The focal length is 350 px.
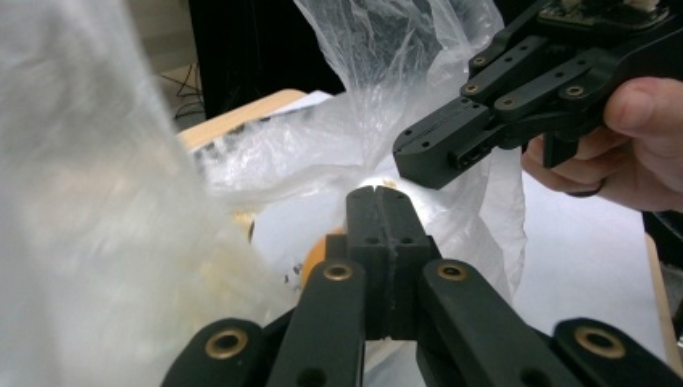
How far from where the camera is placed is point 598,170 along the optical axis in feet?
0.594

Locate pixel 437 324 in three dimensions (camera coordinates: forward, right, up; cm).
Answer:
(6.3, 1.7, -2.4)

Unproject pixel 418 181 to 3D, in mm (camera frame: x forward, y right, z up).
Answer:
(132, 29, 5)

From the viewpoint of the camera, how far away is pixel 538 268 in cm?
34.2

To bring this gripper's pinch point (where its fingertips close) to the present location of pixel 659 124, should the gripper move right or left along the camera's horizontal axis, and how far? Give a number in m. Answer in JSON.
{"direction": "right", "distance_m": 0.109}

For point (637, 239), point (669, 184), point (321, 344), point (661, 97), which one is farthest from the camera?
point (637, 239)

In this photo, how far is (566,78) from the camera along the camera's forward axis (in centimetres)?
13.3

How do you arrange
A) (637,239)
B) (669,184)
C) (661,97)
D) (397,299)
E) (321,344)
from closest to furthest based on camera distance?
1. (321,344)
2. (397,299)
3. (661,97)
4. (669,184)
5. (637,239)

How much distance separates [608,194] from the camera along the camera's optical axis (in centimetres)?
20.9

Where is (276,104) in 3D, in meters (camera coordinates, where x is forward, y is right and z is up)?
(0.566, -0.106, 0.145)

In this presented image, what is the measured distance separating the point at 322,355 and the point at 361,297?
15mm

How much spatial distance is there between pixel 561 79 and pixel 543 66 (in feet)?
0.085

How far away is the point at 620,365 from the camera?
0.052 m

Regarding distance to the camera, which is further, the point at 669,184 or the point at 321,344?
the point at 669,184

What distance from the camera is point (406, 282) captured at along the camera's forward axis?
3.12 inches

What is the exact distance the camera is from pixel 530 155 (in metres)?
0.202

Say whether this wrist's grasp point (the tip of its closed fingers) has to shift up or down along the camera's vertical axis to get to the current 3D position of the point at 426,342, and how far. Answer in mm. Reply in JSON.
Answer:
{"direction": "down", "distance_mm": 24}

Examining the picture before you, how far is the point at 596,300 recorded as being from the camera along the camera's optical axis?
322mm

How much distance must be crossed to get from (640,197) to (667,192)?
0.039ft

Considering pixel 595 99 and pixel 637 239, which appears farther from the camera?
pixel 637 239

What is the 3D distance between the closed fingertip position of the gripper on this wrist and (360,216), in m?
0.019

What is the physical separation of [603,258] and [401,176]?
0.353 m

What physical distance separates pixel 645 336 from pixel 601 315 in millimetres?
34

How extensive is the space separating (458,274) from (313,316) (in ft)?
0.103

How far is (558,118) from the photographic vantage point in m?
0.133

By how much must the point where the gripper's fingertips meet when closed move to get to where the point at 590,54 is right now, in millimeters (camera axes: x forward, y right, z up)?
(22, 88, 62)
